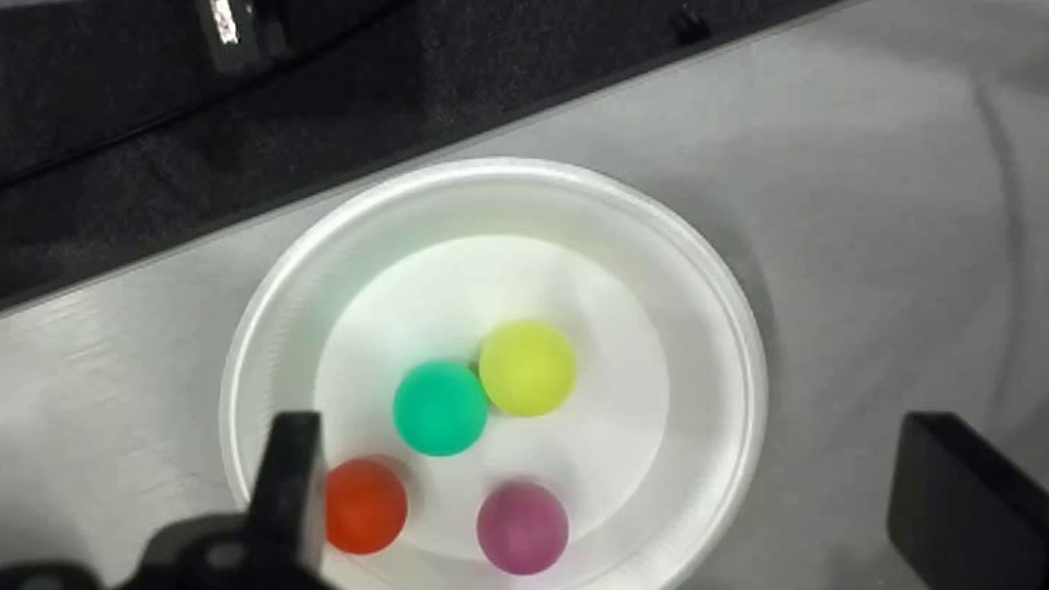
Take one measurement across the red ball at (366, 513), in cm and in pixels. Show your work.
Physical size ≈ 3.9 cm
Edges: (366, 459), (366, 553)
Size in pixels = 553 - 459 = 94 px
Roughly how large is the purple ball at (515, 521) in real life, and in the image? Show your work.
Physical size ≈ 3.8 cm
Edges: (489, 495), (554, 561)
Size in pixels = √((554 - 489)² + (561 - 495)²) = 93 px
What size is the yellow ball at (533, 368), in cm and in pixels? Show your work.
Physical size ≈ 3.9 cm
Edges: (478, 368), (575, 368)
Size in pixels = 575 - 478 = 97 px
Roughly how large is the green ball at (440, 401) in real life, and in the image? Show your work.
Physical size ≈ 3.9 cm
Edges: (440, 361), (440, 456)
Size in pixels = 456 - 361 = 95 px
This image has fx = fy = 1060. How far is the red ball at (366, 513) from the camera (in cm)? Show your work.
Distance from the camera = focal length · physical size / size in pixels = 1060 · 3.9 / 94 = 44.0 cm
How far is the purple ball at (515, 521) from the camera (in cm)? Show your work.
Distance from the camera = focal length · physical size / size in pixels = 1060 · 3.8 / 93 = 43.3 cm
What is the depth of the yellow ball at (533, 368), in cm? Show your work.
Distance from the camera = focal length · physical size / size in pixels = 1060 · 3.9 / 97 = 42.6 cm
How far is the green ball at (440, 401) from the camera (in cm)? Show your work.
Distance from the camera = focal length · physical size / size in pixels = 1060 · 3.9 / 95 = 43.5 cm
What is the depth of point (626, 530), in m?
0.479
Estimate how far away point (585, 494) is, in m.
0.479
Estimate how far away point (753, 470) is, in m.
0.454
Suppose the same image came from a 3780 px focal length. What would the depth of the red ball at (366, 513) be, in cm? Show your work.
Distance from the camera = focal length · physical size / size in pixels = 3780 · 3.9 / 94 = 156.8 cm
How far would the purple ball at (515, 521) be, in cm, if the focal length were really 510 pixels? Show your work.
Distance from the camera = focal length · physical size / size in pixels = 510 · 3.8 / 93 = 20.8 cm
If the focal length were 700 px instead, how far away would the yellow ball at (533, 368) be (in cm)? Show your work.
Distance from the camera = focal length · physical size / size in pixels = 700 · 3.9 / 97 = 28.1 cm
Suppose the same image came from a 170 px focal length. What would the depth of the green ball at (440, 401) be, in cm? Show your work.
Distance from the camera = focal length · physical size / size in pixels = 170 · 3.9 / 95 = 7.0 cm
